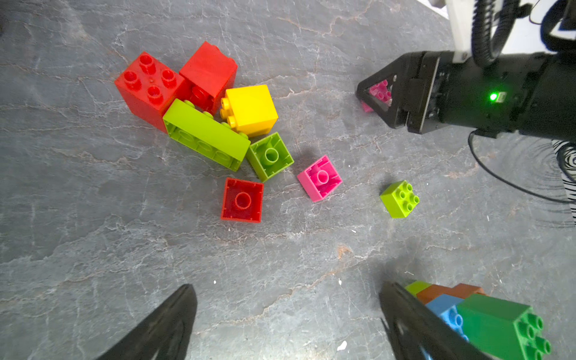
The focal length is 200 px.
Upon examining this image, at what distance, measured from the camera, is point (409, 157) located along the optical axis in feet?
0.944

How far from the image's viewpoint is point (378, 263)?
0.760 feet

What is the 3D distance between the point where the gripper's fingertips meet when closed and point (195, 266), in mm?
101

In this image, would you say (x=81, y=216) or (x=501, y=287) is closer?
(x=81, y=216)

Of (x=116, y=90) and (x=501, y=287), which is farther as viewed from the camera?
(x=501, y=287)

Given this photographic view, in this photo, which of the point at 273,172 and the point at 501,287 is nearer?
the point at 273,172

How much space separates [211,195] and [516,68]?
256mm

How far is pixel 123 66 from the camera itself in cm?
17.3

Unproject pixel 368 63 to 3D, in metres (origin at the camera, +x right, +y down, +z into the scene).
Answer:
(0.121, -0.161, 0.295)

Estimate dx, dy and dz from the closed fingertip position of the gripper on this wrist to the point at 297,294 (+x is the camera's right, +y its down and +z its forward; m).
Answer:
(0.010, 0.050, 0.094)

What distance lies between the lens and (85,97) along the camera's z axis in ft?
0.520

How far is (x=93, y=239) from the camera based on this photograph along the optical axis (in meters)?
0.144

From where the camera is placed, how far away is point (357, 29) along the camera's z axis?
0.986 feet

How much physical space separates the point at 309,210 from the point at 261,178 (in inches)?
2.44

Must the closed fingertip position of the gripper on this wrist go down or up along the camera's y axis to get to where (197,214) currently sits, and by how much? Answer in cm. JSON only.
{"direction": "up", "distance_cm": 2.4}

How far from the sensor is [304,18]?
264 millimetres

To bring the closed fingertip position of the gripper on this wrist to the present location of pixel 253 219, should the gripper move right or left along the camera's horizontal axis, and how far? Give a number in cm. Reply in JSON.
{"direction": "left", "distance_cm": 2.7}

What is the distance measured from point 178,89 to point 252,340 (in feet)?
0.645

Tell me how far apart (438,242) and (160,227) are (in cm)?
33.2

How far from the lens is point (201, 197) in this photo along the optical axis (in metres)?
0.175

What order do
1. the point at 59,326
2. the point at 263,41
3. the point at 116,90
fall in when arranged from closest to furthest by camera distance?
the point at 59,326
the point at 116,90
the point at 263,41

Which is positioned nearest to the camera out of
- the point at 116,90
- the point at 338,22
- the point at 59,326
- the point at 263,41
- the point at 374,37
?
the point at 59,326

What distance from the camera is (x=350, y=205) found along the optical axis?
233mm

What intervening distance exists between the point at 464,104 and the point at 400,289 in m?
0.179

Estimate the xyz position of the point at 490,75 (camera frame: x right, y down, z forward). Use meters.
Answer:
(0.164, -0.080, 0.162)

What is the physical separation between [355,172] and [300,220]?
94 mm

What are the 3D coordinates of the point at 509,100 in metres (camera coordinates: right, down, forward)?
(0.170, -0.058, 0.153)
